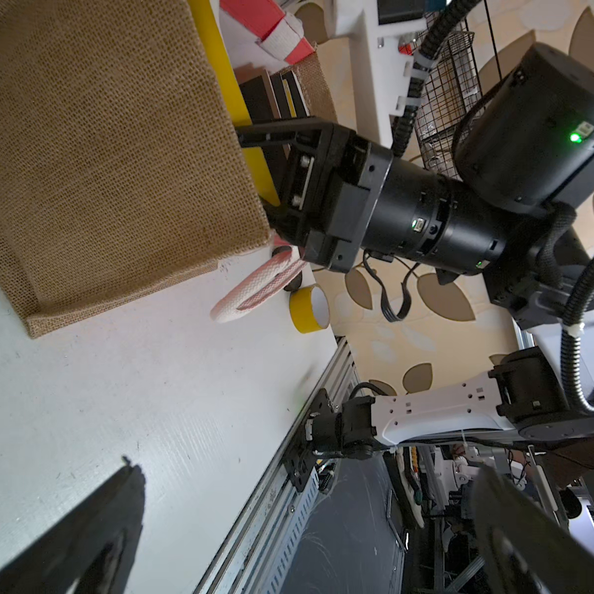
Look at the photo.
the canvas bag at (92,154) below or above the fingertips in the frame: Above
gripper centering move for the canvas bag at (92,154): Left: 0.125 metres, up: 0.070 metres
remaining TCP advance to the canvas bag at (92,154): 0.142 metres
